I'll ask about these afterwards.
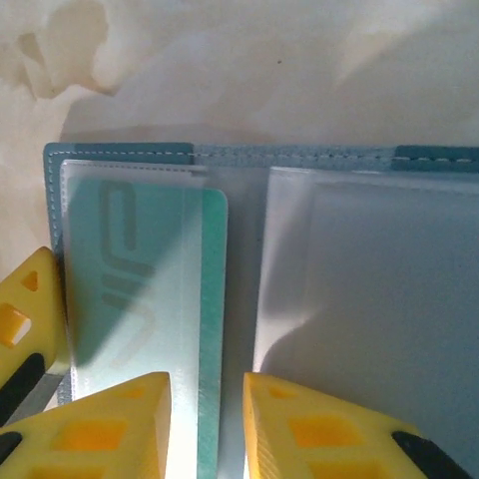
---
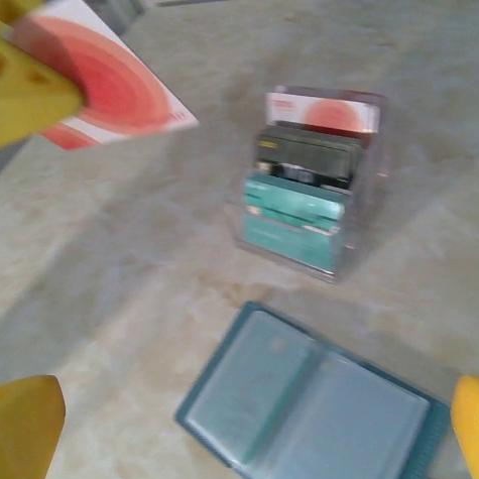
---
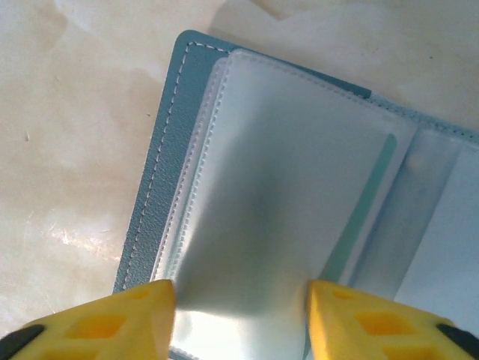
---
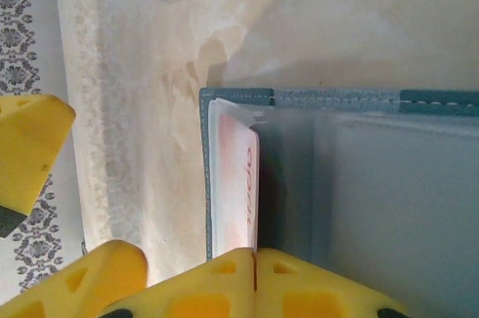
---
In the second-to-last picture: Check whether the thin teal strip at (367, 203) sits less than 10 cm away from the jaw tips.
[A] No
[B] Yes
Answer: B
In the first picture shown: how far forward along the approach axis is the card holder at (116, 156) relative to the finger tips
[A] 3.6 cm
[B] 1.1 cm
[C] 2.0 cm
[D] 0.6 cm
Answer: A
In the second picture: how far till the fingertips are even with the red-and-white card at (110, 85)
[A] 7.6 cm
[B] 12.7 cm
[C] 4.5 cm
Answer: A
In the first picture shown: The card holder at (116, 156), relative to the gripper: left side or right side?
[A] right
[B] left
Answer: B
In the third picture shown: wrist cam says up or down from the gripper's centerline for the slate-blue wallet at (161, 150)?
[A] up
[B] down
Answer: A
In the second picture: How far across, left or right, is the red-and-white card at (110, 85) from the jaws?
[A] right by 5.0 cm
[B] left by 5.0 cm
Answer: B
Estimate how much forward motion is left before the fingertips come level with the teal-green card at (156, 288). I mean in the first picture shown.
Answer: 1.8 cm.
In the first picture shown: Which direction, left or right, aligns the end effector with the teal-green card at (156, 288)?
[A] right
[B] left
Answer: B
